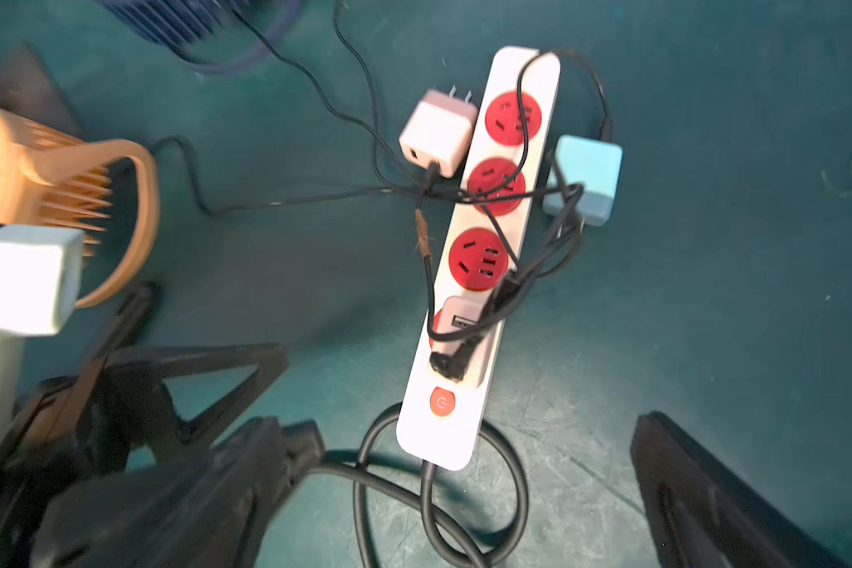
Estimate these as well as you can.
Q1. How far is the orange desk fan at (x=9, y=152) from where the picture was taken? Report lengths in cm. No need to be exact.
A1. around 26 centimetres

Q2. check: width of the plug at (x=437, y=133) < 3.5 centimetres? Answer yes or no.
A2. no

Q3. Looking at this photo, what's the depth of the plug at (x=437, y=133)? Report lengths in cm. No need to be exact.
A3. around 27 centimetres

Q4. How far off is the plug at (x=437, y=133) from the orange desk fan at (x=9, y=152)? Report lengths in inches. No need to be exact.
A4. around 12 inches

